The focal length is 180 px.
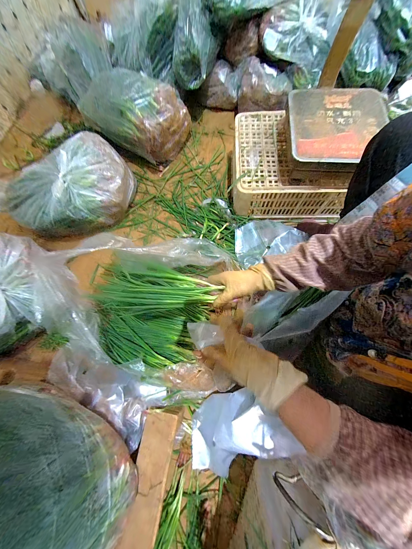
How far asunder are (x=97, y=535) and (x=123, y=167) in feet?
3.373

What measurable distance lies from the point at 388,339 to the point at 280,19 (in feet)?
4.050

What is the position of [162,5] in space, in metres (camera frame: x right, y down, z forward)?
(-0.190, -1.174, 0.771)

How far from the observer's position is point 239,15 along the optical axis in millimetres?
711

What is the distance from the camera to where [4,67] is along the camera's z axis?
95.8 centimetres

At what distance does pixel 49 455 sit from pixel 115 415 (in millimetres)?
173

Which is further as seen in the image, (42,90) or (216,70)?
(42,90)

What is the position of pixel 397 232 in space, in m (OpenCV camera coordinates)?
(0.246, -0.055, 0.227)

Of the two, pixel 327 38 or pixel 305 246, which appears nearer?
pixel 305 246

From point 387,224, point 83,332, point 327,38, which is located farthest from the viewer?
point 327,38

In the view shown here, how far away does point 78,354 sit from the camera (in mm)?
582

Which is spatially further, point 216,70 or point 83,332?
point 216,70

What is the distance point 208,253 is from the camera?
0.632 metres

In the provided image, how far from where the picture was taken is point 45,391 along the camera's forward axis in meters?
0.482

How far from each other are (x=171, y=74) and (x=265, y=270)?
42.90 inches

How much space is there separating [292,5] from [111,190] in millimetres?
1050

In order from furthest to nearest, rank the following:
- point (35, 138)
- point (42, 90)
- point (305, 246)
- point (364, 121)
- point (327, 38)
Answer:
point (42, 90), point (35, 138), point (327, 38), point (364, 121), point (305, 246)

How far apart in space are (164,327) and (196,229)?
42.9 centimetres

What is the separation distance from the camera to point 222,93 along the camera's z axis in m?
0.889

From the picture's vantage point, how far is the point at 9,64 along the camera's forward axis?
38.47 inches

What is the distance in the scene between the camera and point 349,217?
0.453 metres

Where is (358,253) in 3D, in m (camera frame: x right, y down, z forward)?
(0.248, -0.035, 0.289)

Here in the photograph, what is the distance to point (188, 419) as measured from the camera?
0.587 metres
